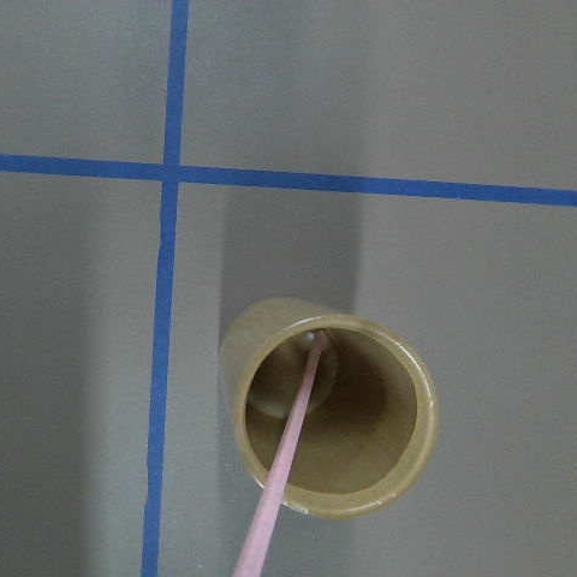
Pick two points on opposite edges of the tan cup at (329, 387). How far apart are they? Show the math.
Physical size: about 7.9 cm
Opposite edges: (291, 508), (352, 317)
Size in the image = sqrt((352 - 291)^2 + (508 - 317)^2) = 201 px
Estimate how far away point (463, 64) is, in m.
0.345
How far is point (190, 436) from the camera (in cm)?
34.4
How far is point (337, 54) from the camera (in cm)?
34.0
